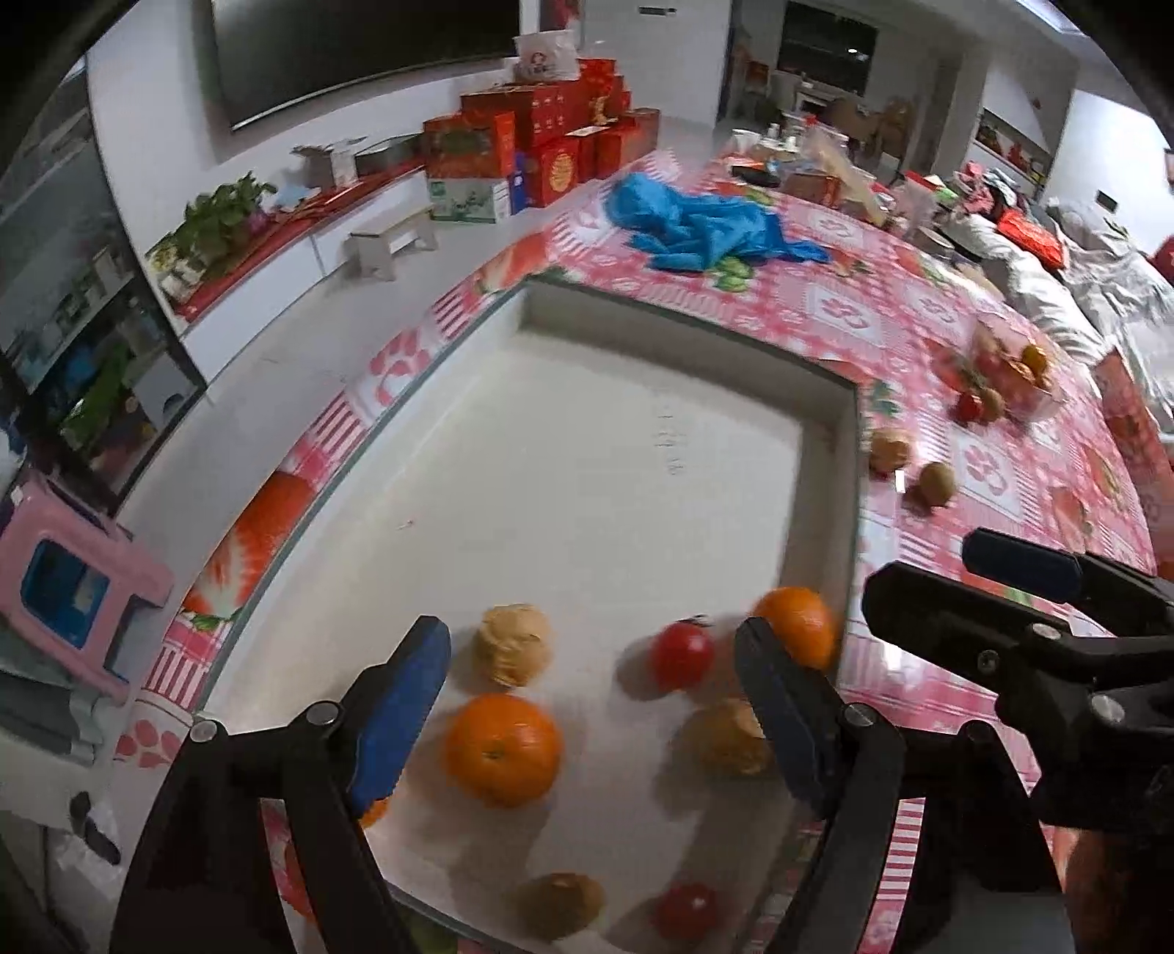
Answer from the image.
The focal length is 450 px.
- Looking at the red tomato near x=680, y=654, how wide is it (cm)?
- I'd estimate 2.6 centimetres.
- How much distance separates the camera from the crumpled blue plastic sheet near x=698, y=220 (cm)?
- 33.9 centimetres from the camera.
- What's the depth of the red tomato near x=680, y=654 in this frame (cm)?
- About 14.9 centimetres.
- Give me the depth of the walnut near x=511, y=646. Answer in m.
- The walnut near x=511, y=646 sits about 0.143 metres away.
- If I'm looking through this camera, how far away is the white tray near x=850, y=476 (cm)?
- Depth: 19.1 centimetres.
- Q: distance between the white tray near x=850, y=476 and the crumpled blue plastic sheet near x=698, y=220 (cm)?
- About 28.2 centimetres.
